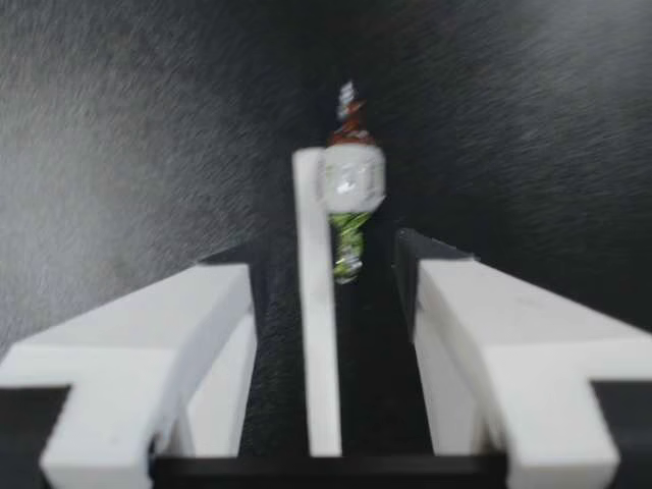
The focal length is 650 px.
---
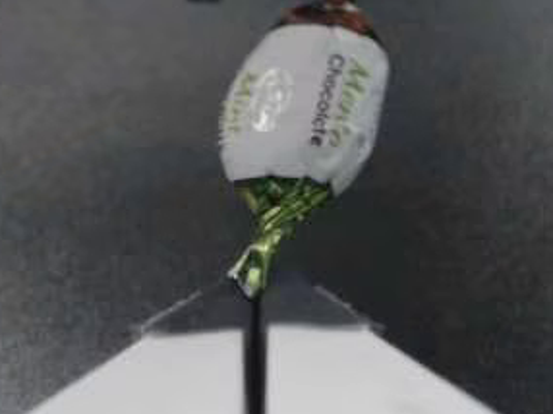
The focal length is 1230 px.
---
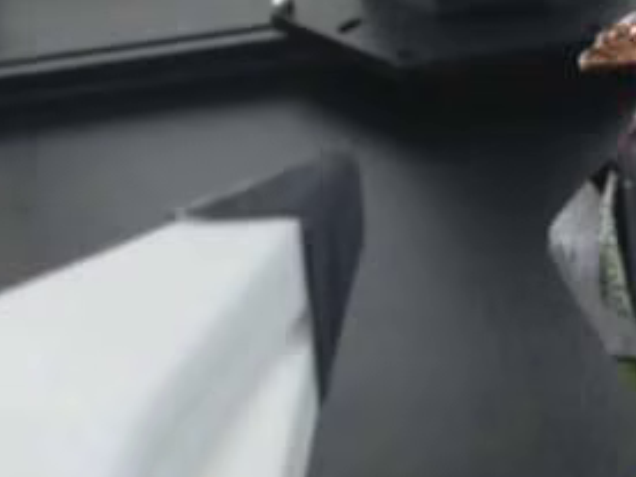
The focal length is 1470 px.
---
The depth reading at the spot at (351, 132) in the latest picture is 62.5cm.
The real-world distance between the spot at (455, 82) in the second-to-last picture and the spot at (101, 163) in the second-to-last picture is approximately 12.4cm.
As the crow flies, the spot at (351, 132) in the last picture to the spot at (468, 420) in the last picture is 19.0cm.
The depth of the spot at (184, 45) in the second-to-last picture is 45.1cm.
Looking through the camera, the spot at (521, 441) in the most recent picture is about 45.9cm away.
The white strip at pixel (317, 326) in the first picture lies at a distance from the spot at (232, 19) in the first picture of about 11.2cm.
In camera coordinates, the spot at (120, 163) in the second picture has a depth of 42.6cm.
